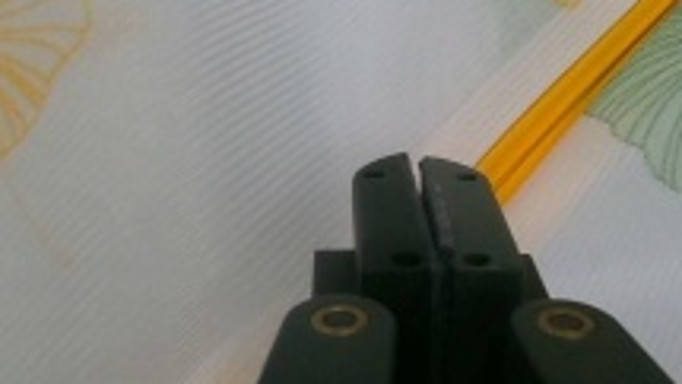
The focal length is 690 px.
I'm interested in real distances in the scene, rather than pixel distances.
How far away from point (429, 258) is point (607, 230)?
0.063m

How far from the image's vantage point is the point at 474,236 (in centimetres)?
8.3

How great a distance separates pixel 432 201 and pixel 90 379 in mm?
65

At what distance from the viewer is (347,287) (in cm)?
8.6

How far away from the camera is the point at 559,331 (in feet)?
0.233

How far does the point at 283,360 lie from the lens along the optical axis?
0.223 feet

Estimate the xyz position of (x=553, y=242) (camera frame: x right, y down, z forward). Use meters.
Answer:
(0.040, 0.010, 0.128)

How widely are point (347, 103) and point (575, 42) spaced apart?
49 millimetres

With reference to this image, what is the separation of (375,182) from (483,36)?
55mm

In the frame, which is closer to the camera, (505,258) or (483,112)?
(505,258)

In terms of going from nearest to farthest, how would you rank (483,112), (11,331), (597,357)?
(597,357) → (11,331) → (483,112)

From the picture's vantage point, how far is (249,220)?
123 millimetres

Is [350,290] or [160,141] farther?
[160,141]

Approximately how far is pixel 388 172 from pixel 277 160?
32mm

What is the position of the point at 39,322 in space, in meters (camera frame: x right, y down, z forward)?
(-0.049, 0.022, 0.114)

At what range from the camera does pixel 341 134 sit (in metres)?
0.128

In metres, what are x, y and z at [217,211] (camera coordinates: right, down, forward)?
(-0.022, 0.004, 0.122)

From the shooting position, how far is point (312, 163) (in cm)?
12.6

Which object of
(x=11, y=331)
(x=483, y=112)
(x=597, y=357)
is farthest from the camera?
(x=483, y=112)

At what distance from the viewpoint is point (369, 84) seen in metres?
0.131

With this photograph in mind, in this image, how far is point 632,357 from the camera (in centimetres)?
6.6

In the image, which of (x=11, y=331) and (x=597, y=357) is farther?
(x=11, y=331)

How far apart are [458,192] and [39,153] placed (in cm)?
7.3
